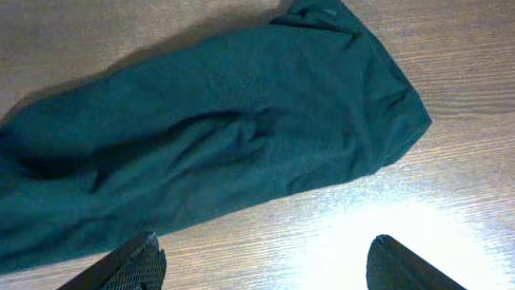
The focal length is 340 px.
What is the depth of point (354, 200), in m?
0.302
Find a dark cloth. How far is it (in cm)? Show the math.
Location: (251, 119)
Endpoints: (120, 71), (190, 225)
Span in the image = √((190 − 120)² + (225 − 71)²) = 169 px
True span ≈ 13.9 cm
Depth = focal length × true span ÷ span in the image = 340 × 13.9 ÷ 169 = 28.0 cm
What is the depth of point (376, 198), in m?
0.304
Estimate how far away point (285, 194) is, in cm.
29.1
